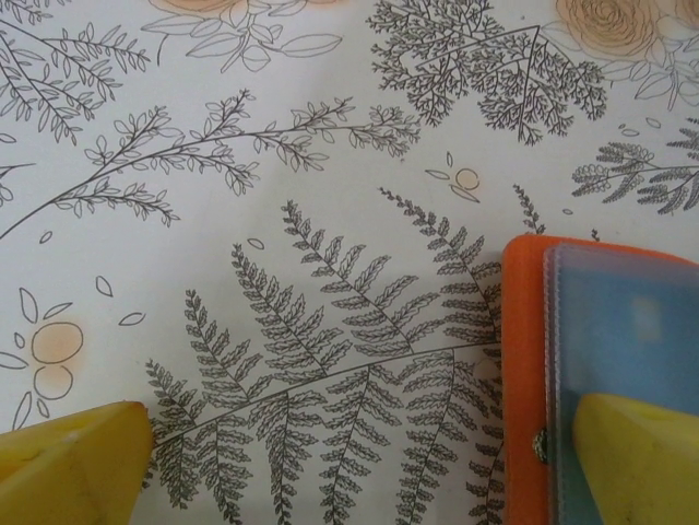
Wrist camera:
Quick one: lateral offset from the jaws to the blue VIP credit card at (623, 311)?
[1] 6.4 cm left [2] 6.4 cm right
[2] 6.4 cm right
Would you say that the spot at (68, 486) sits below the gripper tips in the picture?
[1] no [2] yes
[2] yes
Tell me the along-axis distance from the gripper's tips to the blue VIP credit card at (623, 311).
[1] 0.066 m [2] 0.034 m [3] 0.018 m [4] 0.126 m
[3] 0.018 m
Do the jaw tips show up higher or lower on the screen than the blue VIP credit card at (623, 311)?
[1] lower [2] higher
[1] lower
